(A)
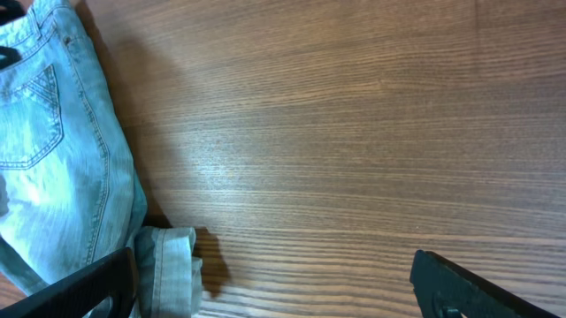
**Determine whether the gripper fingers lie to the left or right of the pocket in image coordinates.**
Right.

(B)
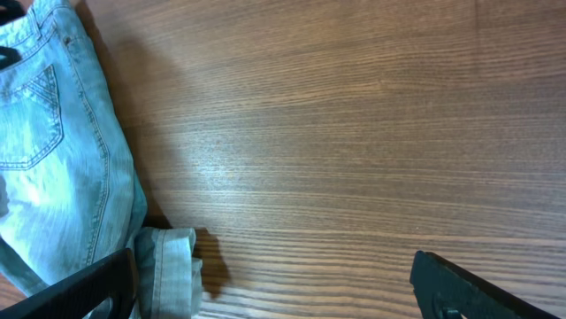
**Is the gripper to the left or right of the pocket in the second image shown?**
Right.

